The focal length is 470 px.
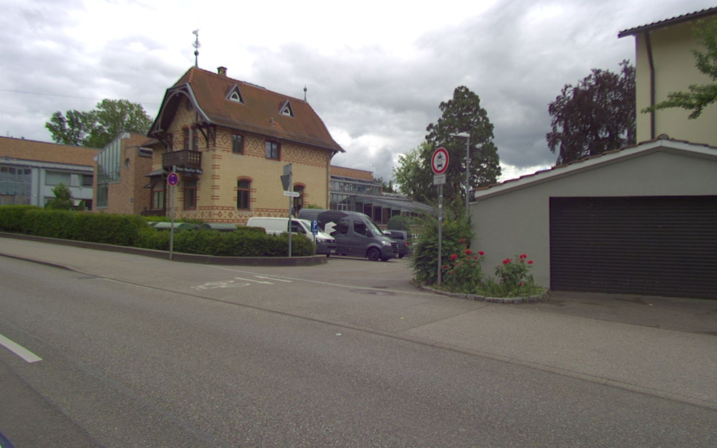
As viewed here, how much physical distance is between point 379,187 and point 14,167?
4267cm

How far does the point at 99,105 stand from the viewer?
77.7m

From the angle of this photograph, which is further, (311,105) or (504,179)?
(311,105)

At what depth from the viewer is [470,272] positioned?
32.0 ft

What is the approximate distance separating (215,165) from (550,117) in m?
39.5

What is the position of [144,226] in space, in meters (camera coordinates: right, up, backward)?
(-7.96, -0.07, -17.60)

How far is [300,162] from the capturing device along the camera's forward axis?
3518cm

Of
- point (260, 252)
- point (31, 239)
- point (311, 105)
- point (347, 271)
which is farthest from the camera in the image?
point (311, 105)

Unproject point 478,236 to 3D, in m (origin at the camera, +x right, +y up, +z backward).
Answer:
(2.76, -0.28, -10.75)

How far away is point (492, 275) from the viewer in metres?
9.38

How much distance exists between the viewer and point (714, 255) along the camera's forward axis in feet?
30.3

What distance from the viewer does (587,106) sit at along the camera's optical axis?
47230 mm

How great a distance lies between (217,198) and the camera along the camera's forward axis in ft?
96.9

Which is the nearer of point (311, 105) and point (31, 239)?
point (31, 239)

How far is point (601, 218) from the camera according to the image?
10065 millimetres

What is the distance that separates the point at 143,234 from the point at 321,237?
8.13 metres

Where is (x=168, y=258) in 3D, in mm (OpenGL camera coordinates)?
(-5506, -959, -13709)

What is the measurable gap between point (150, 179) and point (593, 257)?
1228 inches

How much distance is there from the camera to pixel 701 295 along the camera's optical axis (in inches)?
358

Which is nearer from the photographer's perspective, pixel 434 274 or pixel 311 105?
pixel 434 274

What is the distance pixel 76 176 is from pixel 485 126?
2065 inches

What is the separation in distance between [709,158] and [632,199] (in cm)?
154

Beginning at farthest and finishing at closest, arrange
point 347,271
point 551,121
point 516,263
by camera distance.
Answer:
point 551,121 → point 347,271 → point 516,263
